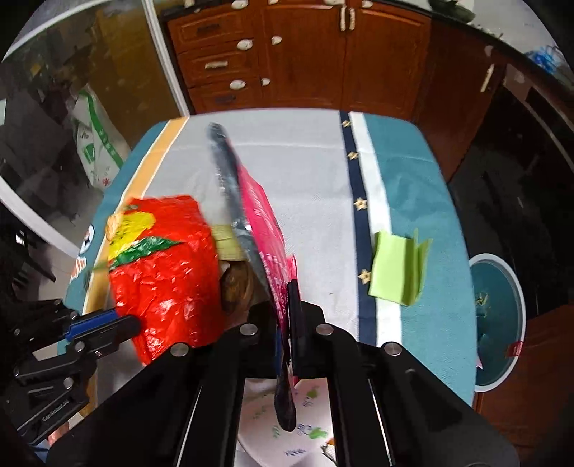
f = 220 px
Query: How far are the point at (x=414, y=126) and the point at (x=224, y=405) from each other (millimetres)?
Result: 469
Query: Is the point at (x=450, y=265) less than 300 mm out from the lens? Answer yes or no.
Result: yes
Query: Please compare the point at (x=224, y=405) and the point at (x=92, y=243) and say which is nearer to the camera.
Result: point at (x=224, y=405)
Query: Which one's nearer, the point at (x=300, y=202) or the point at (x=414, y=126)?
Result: point at (x=300, y=202)
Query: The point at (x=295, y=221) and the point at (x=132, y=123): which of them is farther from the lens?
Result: point at (x=132, y=123)
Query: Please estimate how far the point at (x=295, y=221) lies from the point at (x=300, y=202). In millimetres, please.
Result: 28
